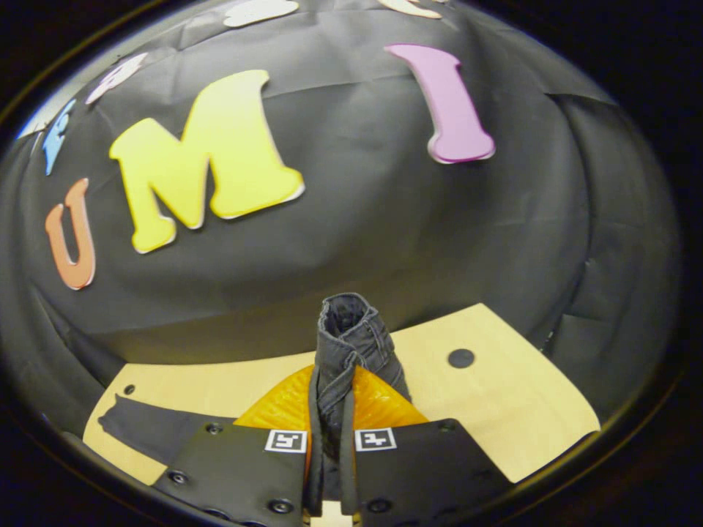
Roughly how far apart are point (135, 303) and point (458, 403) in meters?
0.74

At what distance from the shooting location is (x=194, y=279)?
0.40 meters

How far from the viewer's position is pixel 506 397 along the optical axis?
262 millimetres

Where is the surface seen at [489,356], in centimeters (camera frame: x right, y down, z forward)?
(26.6, 19.3, 36.2)

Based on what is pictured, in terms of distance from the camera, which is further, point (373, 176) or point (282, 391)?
point (373, 176)

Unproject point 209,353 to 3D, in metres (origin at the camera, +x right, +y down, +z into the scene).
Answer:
(-0.351, 0.257, 0.475)

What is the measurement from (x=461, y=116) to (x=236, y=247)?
0.53m

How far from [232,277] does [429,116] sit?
50.8 cm

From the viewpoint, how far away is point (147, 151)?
1.009ft

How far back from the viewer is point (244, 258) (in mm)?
395

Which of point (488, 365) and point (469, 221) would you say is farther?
point (469, 221)

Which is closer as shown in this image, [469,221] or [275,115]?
[275,115]

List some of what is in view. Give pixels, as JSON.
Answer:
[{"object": "waist", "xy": [350, 339]}]

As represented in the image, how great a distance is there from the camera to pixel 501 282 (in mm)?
484

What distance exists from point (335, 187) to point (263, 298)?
26.9 cm

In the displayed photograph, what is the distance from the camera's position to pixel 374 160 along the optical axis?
1.198ft

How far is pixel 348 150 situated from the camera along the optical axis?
14.07 inches

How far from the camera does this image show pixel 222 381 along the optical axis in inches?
16.64
